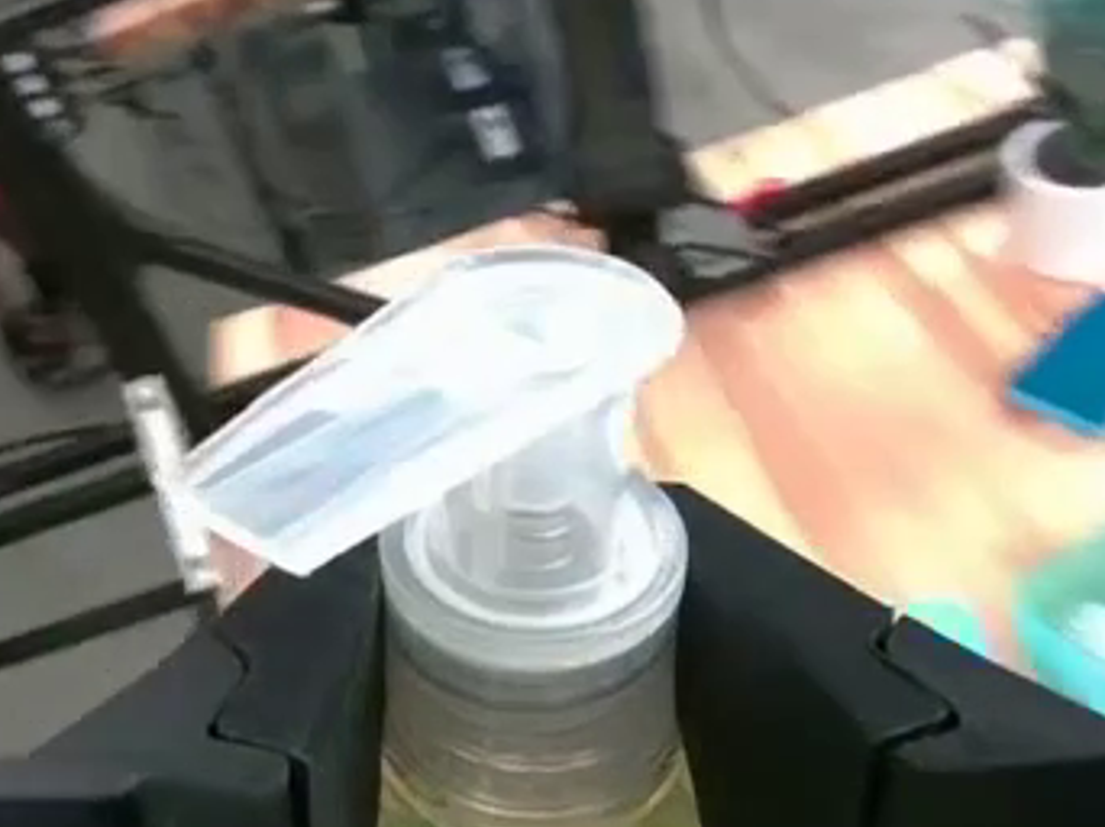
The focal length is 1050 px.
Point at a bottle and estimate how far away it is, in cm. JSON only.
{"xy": [437, 437], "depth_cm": 8.2}
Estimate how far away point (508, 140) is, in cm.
222.1
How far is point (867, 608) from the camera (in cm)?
7.6
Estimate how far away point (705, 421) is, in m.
0.708
